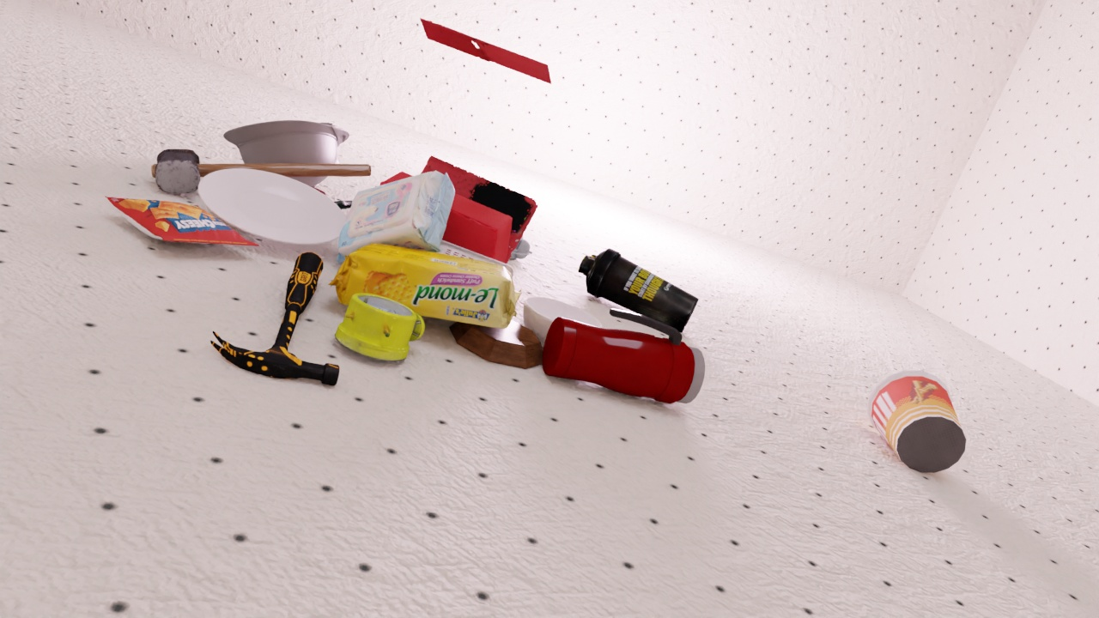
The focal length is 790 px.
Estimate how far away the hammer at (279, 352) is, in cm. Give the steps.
Edge pixels: (306, 252), (306, 379)
Physical size across the view ≈ 14.3 cm
Size in pixels = 379 − 252 = 127 px
Distance from the camera = focal length × physical size / size in pixels = 790 × 14.3 / 127 = 89.0 cm
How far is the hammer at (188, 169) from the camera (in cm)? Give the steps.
Edge pixels: (152, 172), (372, 172)
Physical size across the view ≈ 35.0 cm
Size in pixels = 372 − 152 = 220 px
Distance from the camera = focal length × physical size / size in pixels = 790 × 35.0 / 220 = 125.7 cm
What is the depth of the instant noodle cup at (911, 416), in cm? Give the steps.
Edge pixels: (888, 377), (952, 466)
Physical size across the view ≈ 16.4 cm
Size in pixels = √((952 − 888)² + (466 − 377)²) = 110 px
Distance from the camera = focal length × physical size / size in pixels = 790 × 16.4 / 110 = 117.8 cm
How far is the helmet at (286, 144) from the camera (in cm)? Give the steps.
Edge pixels: (223, 136), (349, 136)
Physical size across the view ≈ 22.7 cm
Size in pixels = 349 − 223 = 126 px
Distance from the camera = focal length × physical size / size in pixels = 790 × 22.7 / 126 = 142.3 cm
